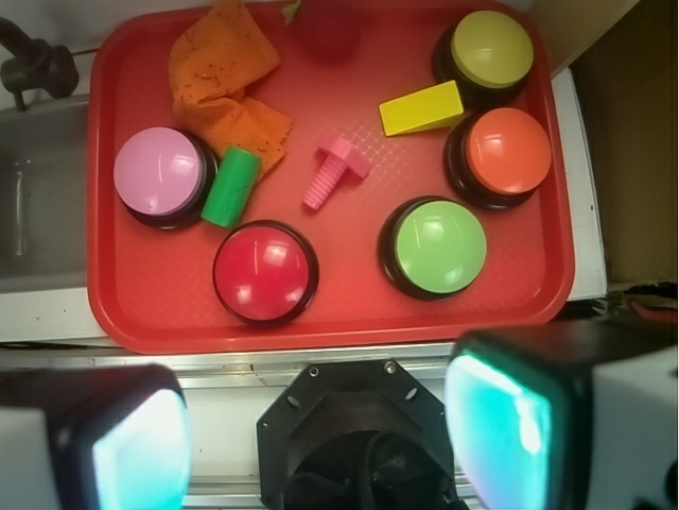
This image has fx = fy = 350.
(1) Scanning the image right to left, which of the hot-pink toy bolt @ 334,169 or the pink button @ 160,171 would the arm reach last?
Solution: The pink button
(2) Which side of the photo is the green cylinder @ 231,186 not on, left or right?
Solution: Right
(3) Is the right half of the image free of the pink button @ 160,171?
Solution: Yes
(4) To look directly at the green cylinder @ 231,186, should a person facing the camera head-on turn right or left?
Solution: Right
